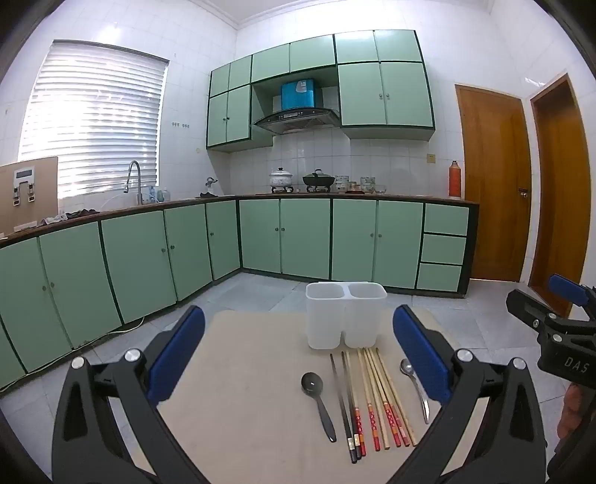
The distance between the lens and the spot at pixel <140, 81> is 1.34 metres.
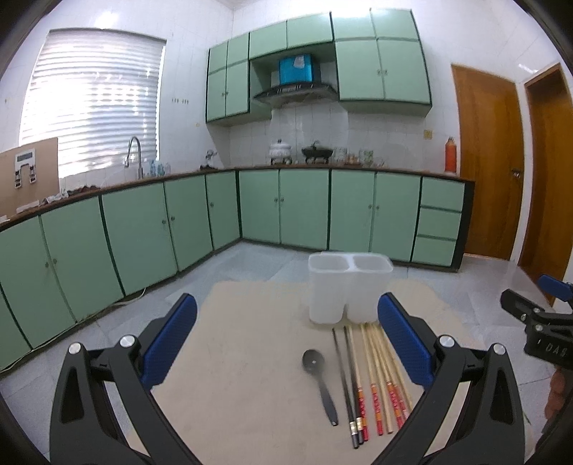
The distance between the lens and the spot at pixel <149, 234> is 1.30 metres.
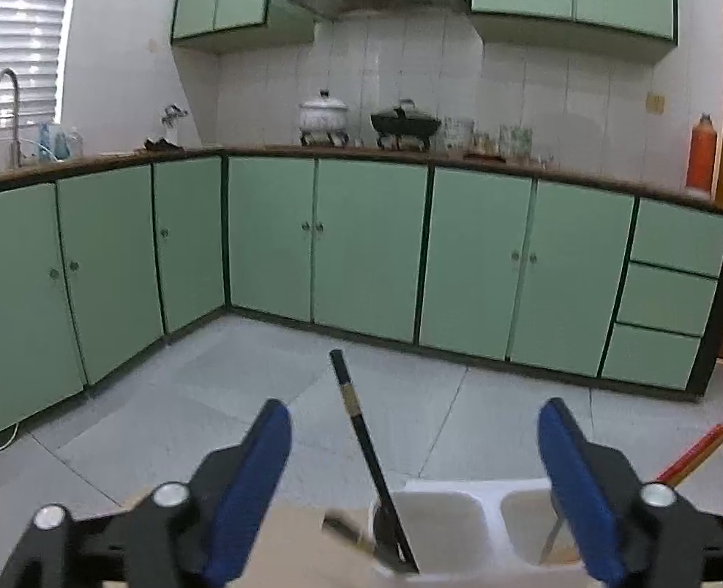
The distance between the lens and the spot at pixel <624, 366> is 1.47 metres.
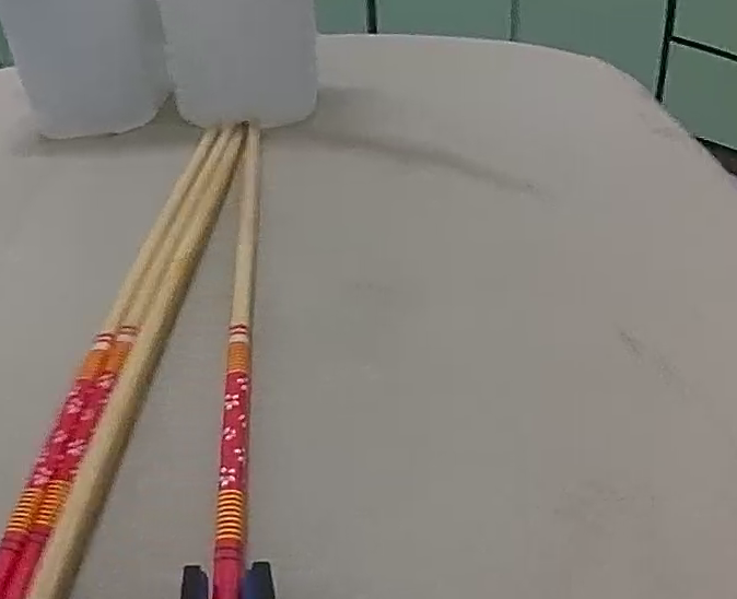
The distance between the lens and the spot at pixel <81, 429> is 0.15 metres.
